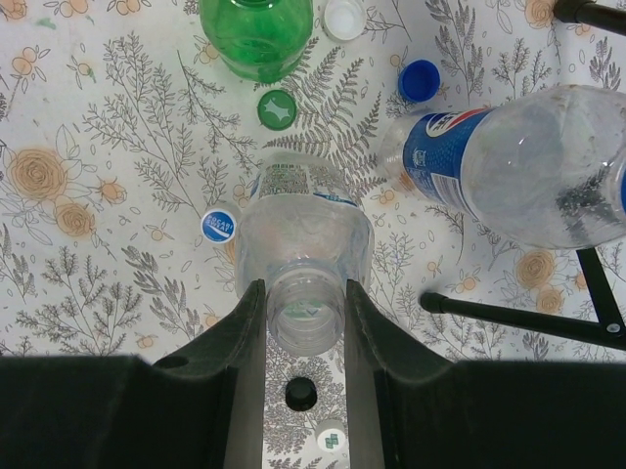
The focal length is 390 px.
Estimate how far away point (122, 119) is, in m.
0.29
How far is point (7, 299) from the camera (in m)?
0.32
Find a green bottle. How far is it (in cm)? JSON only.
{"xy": [259, 36], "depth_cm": 17.6}
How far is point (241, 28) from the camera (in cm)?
17.1
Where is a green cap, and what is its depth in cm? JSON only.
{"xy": [277, 107], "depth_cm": 28.7}
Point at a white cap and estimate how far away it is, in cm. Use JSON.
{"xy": [344, 15], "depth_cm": 27.9}
